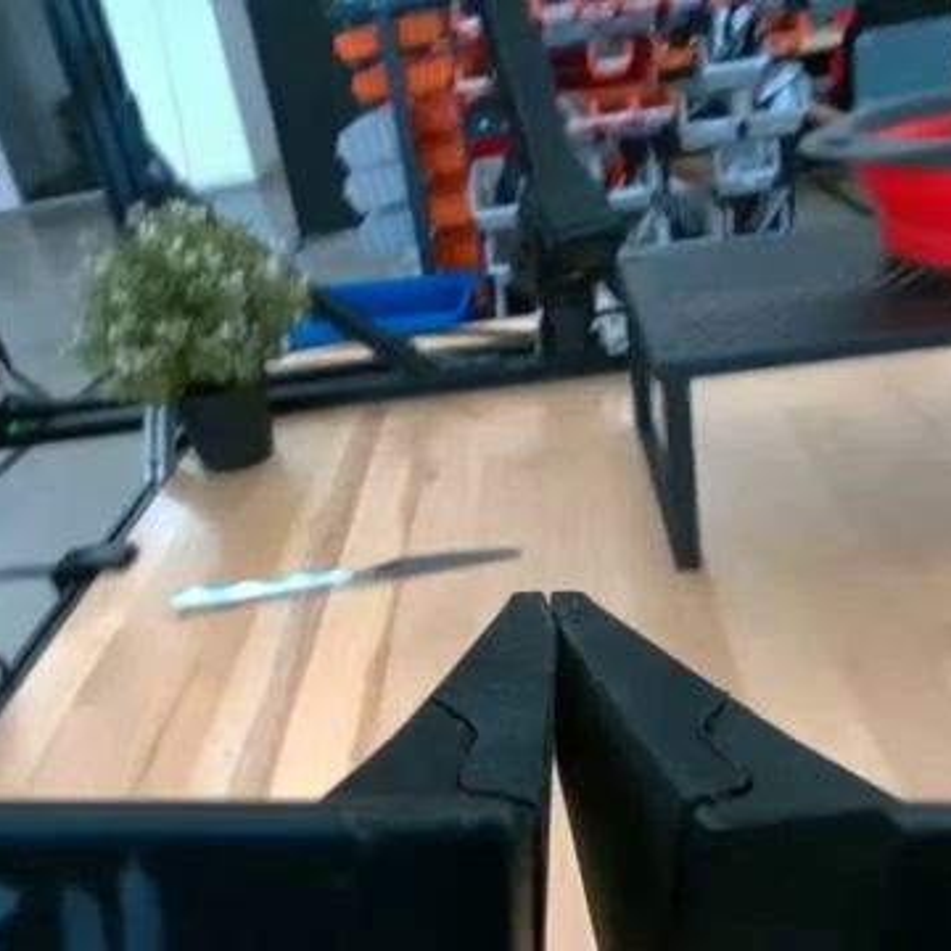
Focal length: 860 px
<question>Suppose you stand behind the camera facing the same way. Which shoulder, left or right, is the plant farther from?</question>
<answer>Right.</answer>
<question>Which way should the plant slide to get closer to the centre of the photo, left or right?</question>
<answer>Right.</answer>
